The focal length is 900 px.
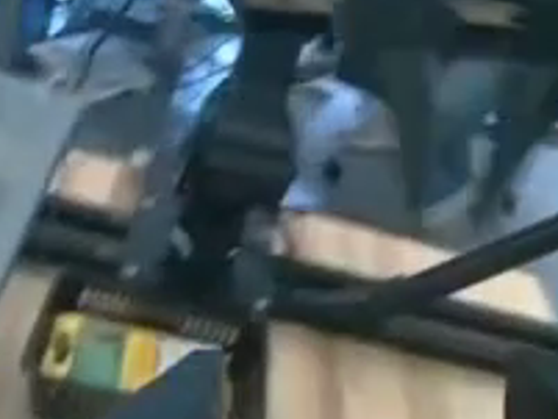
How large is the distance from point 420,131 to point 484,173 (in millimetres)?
24

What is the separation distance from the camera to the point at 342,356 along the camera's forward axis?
2.402 feet

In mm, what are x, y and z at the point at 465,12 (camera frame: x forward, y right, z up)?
(286, 59, 62)

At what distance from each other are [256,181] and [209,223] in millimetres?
57

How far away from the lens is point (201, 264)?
71.2cm

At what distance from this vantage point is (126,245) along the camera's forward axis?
742 mm

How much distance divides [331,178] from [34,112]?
234.3 centimetres

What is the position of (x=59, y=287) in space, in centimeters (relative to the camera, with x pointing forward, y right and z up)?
(62.1, -15.1, -5.4)

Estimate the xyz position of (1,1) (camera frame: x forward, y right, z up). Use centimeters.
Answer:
(213.5, -65.2, 48.9)

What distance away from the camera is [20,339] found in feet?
2.093

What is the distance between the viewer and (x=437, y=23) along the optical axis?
0.935 feet

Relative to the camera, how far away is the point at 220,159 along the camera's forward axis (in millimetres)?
665

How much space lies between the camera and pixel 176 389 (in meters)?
0.091

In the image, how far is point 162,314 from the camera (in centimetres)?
65.3

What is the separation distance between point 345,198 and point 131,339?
2.240 m

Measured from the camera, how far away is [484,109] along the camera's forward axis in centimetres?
28.1
